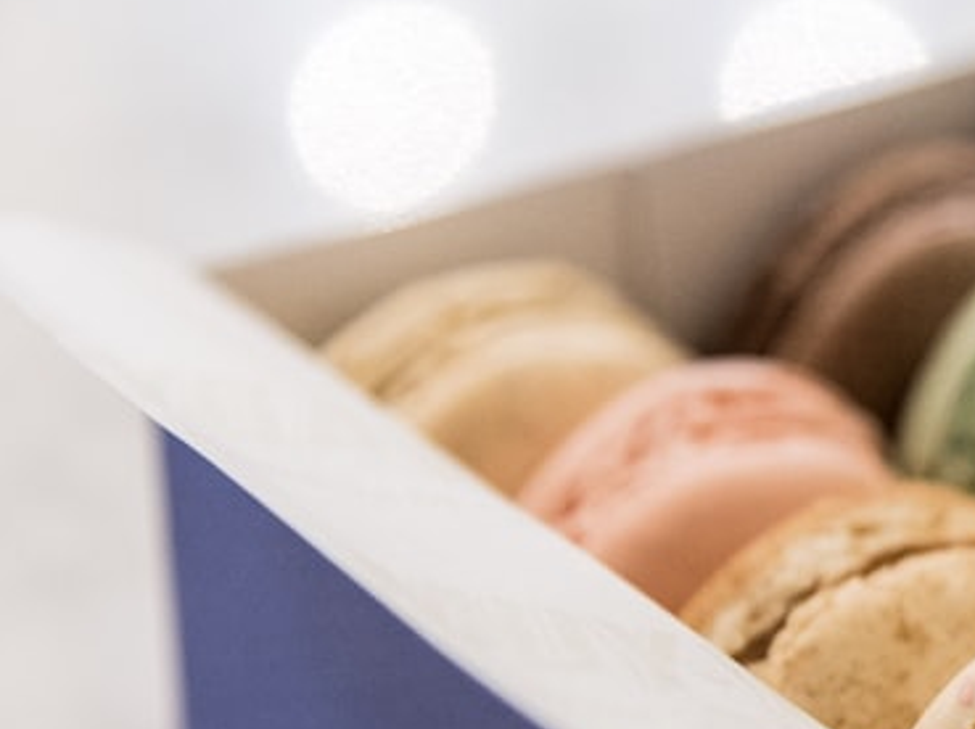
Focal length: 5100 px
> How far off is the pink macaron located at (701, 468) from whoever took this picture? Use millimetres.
It's about 498 mm away.
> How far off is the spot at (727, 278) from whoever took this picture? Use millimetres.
It's about 576 mm away.
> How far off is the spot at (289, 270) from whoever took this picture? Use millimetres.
It's about 535 mm away.
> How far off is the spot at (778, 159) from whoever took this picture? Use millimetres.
It's about 574 mm away.
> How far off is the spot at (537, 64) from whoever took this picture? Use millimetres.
It's about 688 mm away.
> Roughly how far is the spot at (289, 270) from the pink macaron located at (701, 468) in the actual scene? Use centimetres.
That's roughly 6.3 cm.
